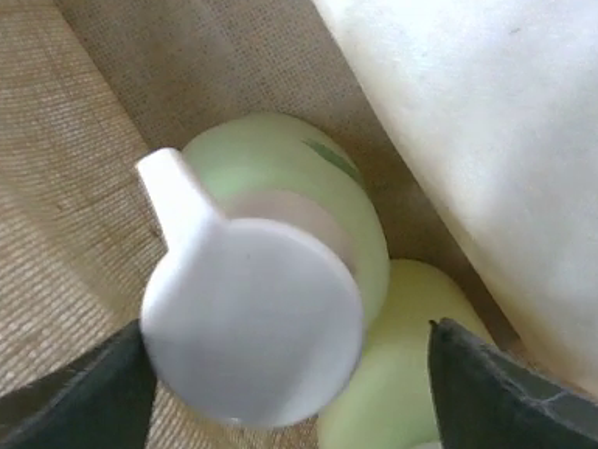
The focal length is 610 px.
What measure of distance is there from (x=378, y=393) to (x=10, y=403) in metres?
0.134

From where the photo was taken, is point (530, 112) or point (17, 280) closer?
point (530, 112)

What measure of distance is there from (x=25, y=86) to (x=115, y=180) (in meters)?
0.050

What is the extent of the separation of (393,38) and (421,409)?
12.5 cm

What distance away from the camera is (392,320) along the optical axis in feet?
0.736

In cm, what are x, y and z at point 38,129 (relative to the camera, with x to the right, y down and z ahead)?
(-9.8, -3.5, 22.9)

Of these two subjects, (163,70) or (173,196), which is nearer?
(173,196)

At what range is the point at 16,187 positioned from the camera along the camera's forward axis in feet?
0.601

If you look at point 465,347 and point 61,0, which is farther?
point 61,0

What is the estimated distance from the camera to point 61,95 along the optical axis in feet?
0.828

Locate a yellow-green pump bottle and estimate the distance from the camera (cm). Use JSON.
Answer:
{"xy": [253, 285], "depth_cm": 12.4}

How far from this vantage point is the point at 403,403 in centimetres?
19.7

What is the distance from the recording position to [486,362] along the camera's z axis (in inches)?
4.32

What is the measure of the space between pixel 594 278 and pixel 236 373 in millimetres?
74

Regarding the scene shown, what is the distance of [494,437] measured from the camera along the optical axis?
10.0 centimetres

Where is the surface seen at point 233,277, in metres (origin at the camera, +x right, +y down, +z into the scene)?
(-0.013, 0.011, 0.124)

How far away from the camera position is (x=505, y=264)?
13.8 centimetres

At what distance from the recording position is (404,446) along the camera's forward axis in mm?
191
